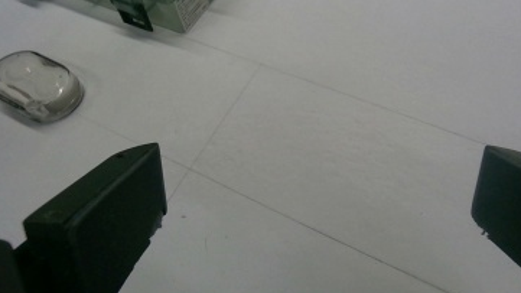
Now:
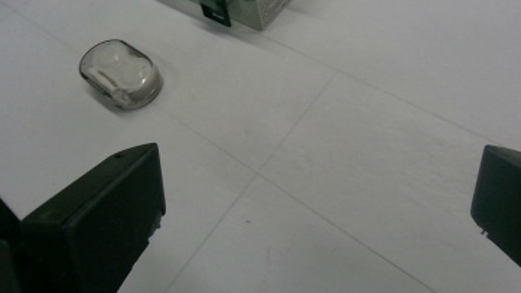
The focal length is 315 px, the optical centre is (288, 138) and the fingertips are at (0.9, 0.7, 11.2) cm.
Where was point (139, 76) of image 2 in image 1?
[56, 86]
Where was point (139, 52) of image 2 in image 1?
[54, 62]
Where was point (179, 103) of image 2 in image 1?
[104, 110]
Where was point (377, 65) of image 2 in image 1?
[300, 58]
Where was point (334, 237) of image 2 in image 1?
[271, 219]
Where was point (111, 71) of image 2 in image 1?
[23, 83]
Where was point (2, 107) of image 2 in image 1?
out of view
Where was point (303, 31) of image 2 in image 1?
[226, 30]
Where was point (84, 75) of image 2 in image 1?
out of view
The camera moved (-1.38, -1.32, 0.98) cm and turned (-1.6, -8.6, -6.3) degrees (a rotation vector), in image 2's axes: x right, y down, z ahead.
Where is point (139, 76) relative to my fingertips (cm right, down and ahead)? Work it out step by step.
In image 1: (56, 86)
Lens distortion: small
Corrected for the turn = (56, 86) rotated by (1.6, 8.6, 6.3) degrees = (128, 61)
Disparity in y = 61 - 76 = -15 px
Pixels from centre = 61 - 138 = -77 px
Depth = (focal length · move down - pixels from centre · move ahead) / disparity = (315 · (-1.32) - (-77) · 0.98) / (-15) = (-415.8 - (-75.46)) / (-15) = -340.34 / (-15) = 22.7 cm
Right of the camera = (x - centre x) · depth / focal length = (139 - 288) · 22.7 / 315 = -10.7 cm
Down from the camera = (y - centre y) · depth / focal length = (76 - 138) · 22.7 / 315 = -4.5 cm
Offset = (right, down, depth) - fingertips = (-10.7, -4.5, 22.7) - (0.9, 0.7, 11.2) = (-11.6, -5.2, 11.5) cm
Would the fingertips close on that exact spot? no
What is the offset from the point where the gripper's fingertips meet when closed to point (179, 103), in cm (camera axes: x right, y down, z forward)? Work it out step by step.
In image 1: (104, 110)
Lens distortion: small
Corrected for the turn = (104, 110) rotated by (1.6, 8.6, 6.3) degrees = (166, 87)
Disparity in y = 87 - 103 = -16 px
Pixels from centre = 87 - 138 = -51 px
Depth = (focal length · move down - pixels from centre · move ahead) / disparity = (315 · (-1.32) - (-51) · 0.98) / (-16) = (-415.8 - (-49.98)) / (-16) = -365.82 / (-16) = 22.9 cm
Right of the camera = (x - centre x) · depth / focal length = (179 - 288) · 22.9 / 315 = -7.9 cm
Down from the camera = (y - centre y) · depth / focal length = (103 - 138) · 22.9 / 315 = -2.5 cm
Offset = (right, down, depth) - fingertips = (-7.9, -2.5, 22.9) - (0.9, 0.7, 11.2) = (-8.8, -3.2, 11.7) cm
Would the fingertips close on that exact spot? no
